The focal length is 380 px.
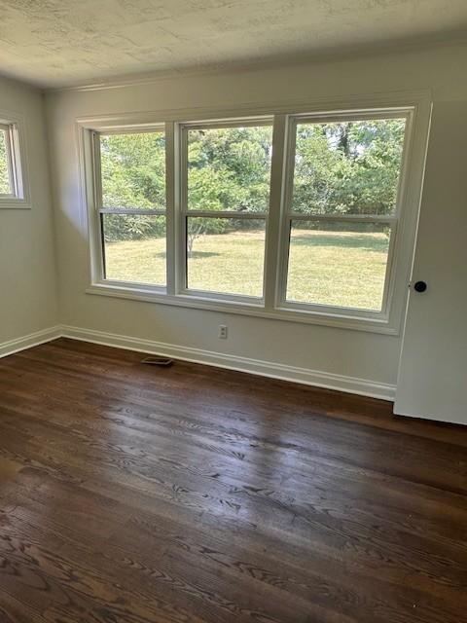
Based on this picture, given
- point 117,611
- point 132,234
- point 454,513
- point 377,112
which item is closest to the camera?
point 117,611

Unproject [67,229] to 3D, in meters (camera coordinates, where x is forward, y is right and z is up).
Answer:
(3.89, -1.69, 0.84)

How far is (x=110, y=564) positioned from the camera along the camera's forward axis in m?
1.51

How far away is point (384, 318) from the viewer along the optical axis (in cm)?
289

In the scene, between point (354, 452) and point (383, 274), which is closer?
point (354, 452)

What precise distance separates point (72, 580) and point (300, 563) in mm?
885

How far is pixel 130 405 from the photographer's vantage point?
2758mm

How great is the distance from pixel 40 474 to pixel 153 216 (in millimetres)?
2321

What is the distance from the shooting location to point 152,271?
12.1 ft

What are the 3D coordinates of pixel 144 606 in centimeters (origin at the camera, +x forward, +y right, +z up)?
(136, -32, -105)

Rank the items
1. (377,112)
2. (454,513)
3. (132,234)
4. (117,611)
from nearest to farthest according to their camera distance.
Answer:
(117,611) → (454,513) → (377,112) → (132,234)

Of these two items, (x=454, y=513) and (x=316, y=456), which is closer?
(x=454, y=513)

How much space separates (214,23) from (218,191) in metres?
1.22

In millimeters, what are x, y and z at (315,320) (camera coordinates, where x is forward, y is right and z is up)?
(3068, 662, -74)

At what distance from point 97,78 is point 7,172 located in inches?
46.8

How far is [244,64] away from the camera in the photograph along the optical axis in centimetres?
282

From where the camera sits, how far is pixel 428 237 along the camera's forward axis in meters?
2.47

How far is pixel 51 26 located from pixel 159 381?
98.5 inches

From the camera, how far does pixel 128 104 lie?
3.31 meters

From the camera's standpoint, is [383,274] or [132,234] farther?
[132,234]

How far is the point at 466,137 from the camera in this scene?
227 cm

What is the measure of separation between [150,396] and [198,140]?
2158 millimetres

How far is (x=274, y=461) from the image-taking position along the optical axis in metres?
2.19
